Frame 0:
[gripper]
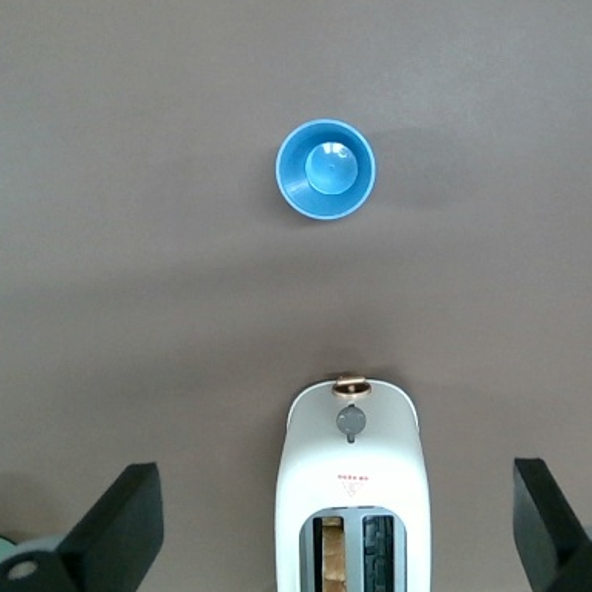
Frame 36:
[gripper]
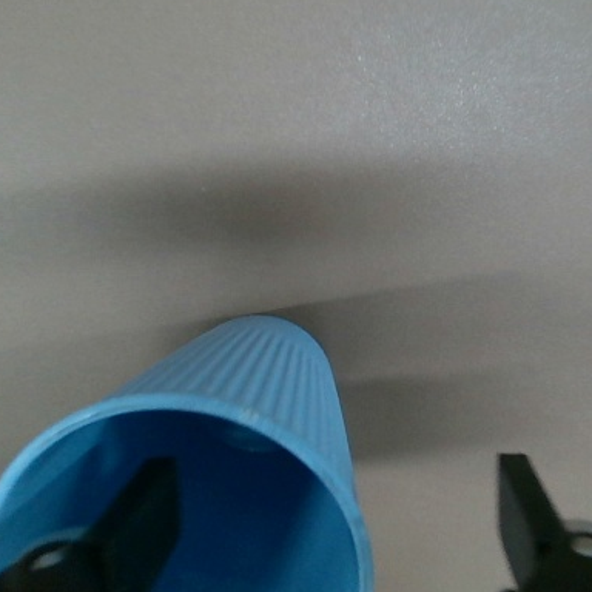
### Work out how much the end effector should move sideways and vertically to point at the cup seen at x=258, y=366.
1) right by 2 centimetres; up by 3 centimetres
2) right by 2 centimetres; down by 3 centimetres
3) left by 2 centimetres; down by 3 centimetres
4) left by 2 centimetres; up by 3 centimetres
4) left by 2 centimetres; up by 3 centimetres

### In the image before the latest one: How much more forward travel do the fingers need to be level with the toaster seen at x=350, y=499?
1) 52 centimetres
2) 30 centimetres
2) 30 centimetres

